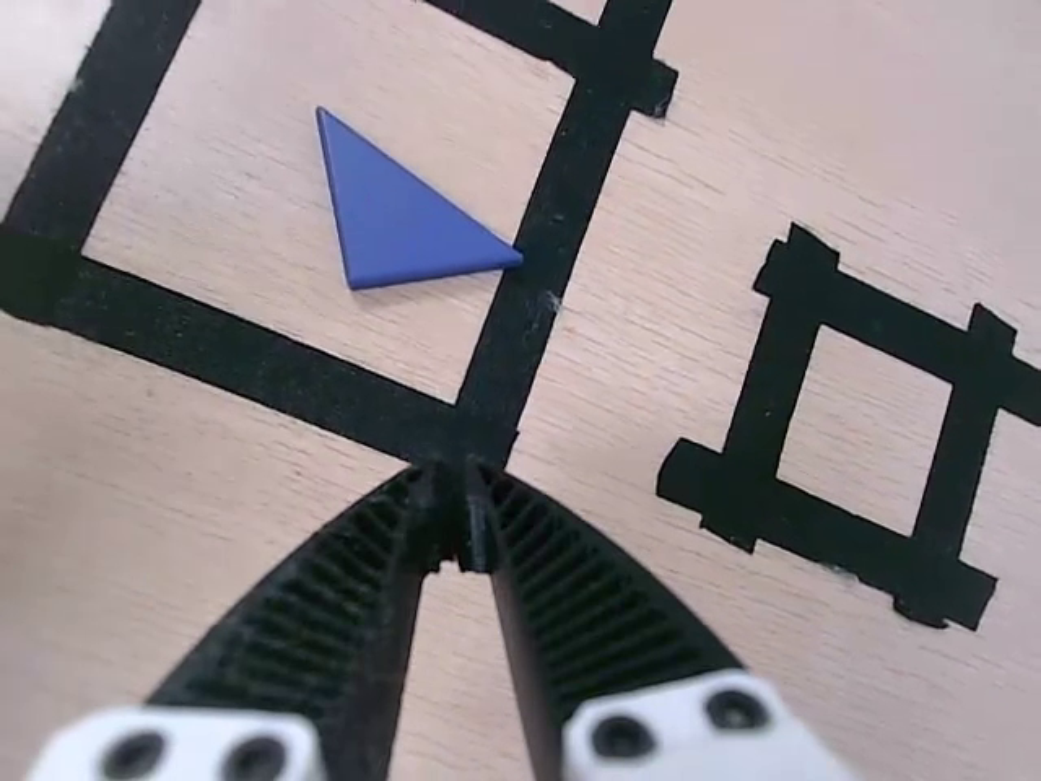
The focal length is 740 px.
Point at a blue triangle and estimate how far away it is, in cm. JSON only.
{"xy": [399, 213], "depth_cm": 19.3}
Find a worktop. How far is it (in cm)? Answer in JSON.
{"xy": [165, 472], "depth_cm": 18.2}
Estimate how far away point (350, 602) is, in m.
0.096
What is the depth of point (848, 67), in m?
0.240
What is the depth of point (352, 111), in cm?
20.2
